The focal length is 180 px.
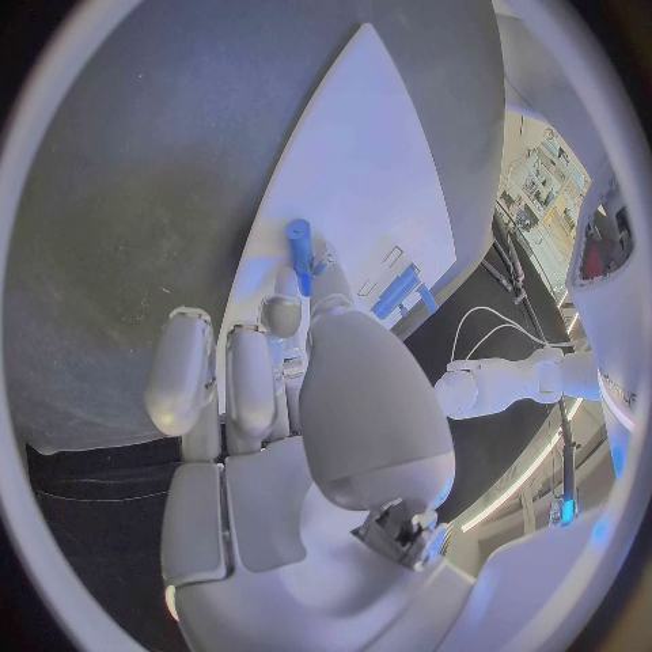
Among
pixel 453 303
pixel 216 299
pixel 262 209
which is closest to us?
pixel 262 209

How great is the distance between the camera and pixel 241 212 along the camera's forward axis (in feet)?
0.28

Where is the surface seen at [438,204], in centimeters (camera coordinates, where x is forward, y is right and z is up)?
(15.4, 12.5, 10.3)

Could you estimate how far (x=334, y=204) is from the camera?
10.6 cm

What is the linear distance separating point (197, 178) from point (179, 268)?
4.5cm

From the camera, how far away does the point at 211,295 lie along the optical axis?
0.12m

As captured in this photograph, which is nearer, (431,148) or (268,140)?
(268,140)

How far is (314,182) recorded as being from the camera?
0.294 ft

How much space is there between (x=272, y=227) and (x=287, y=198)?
16mm

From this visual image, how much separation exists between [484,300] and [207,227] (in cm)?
87.2

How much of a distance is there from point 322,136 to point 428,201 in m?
0.13

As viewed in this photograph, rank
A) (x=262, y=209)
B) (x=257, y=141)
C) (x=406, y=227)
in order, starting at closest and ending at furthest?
(x=257, y=141), (x=262, y=209), (x=406, y=227)

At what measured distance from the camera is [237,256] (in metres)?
0.10

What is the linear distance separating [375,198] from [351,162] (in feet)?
0.12

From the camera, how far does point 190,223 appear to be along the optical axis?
7.4cm

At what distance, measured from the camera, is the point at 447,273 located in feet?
1.17

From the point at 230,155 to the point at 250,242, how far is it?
4.3 cm

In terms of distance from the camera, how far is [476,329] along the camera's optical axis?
0.60 m

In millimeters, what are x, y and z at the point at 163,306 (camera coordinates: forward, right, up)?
(96, -104, 10)

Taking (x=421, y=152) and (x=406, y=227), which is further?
(x=406, y=227)

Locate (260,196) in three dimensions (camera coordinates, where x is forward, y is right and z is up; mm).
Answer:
(86, -32, 55)

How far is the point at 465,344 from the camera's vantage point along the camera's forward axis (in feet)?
2.08
